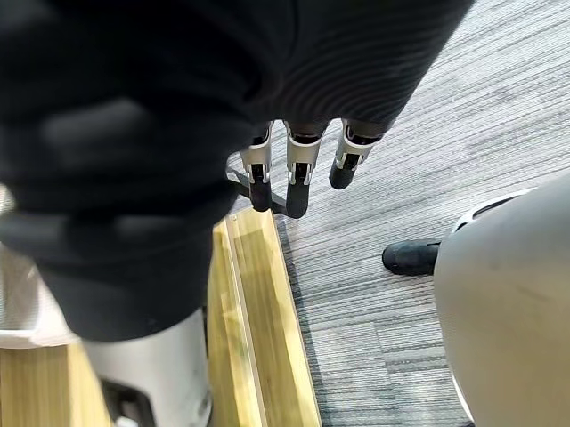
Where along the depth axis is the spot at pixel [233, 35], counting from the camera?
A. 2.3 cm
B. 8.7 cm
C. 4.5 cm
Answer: C
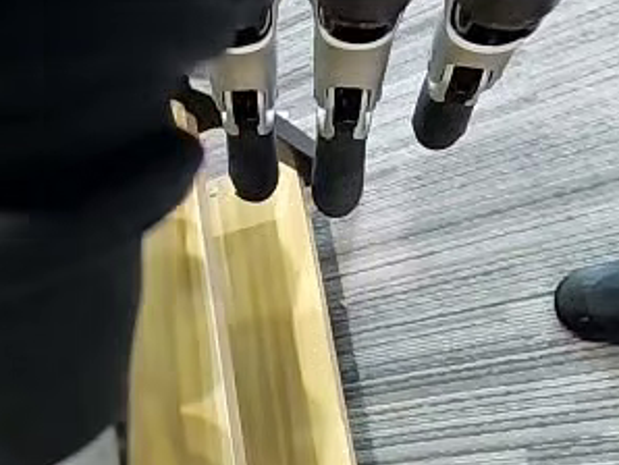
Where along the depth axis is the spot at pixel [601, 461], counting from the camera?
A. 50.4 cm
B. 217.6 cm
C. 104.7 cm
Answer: A
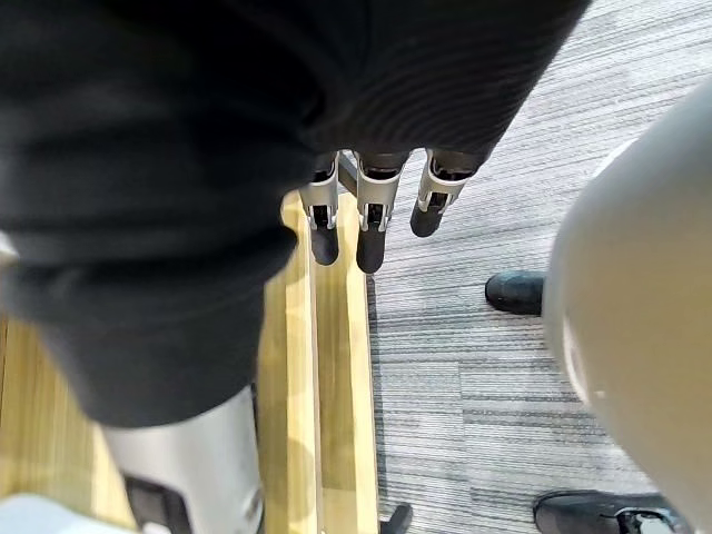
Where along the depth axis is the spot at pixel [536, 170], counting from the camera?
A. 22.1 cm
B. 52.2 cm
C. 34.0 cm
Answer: B
